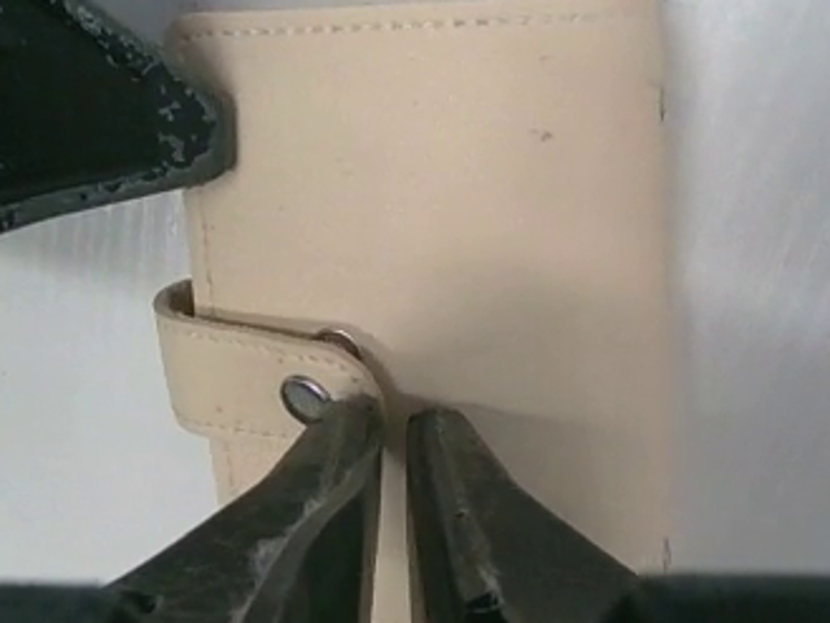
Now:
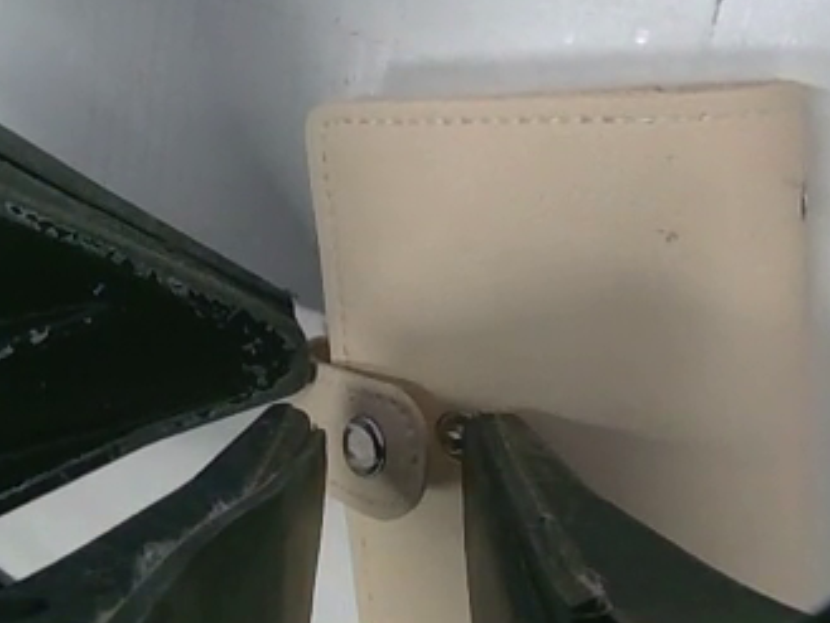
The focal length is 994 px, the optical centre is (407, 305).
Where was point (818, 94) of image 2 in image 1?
[669, 4]
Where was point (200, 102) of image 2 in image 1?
hidden
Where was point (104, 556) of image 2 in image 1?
on the gripper
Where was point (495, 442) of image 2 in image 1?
on the gripper
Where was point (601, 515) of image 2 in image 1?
on the gripper
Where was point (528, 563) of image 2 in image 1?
on the gripper
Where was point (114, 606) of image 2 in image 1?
on the gripper
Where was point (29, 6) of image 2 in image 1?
out of view
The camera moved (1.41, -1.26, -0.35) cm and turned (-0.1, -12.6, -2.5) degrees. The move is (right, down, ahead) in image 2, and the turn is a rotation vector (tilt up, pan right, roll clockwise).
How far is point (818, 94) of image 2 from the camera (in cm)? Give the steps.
In image 1: (669, 4)
Lens distortion: small
With the camera's turn undone = (669, 4) rotated by (0.1, 12.6, 2.5) degrees = (936, -7)
Shift in x = 936 - 818 = 118 px
Pixels from centre = 936 - 407 = 529 px
Depth = (focal length * move right - pixels from centre * move ahead) / shift = (994 * 1.41 - 529 * (-0.35)) / 118 = (1401.54 - (-185.15)) / 118 = 1586.69 / 118 = 13.4 cm
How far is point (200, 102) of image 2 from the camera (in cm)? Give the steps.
In image 1: hidden, so can't triangulate
Depth by eye ≈ 19.1 cm
